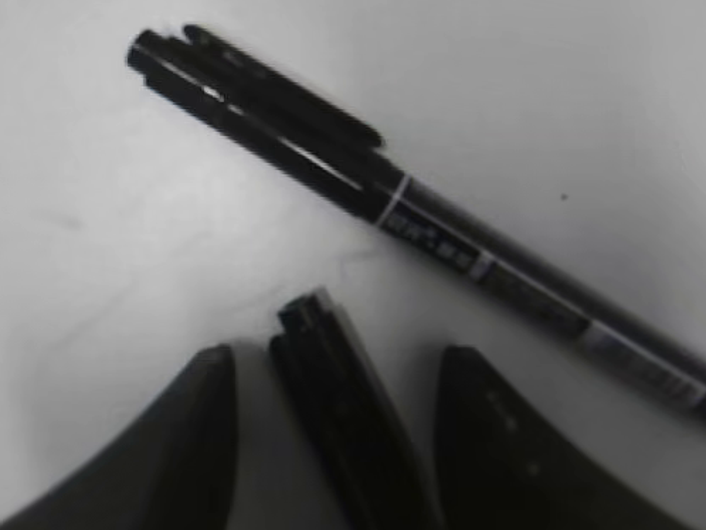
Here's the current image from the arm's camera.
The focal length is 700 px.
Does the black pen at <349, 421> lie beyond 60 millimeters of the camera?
yes

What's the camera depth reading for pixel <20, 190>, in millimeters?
It's 116 millimeters away.

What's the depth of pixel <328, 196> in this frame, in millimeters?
It's roughly 112 millimeters from the lens.

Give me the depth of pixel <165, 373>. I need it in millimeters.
Its depth is about 121 millimeters.

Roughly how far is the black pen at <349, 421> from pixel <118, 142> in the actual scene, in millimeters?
Roughly 61 millimeters in a straight line.

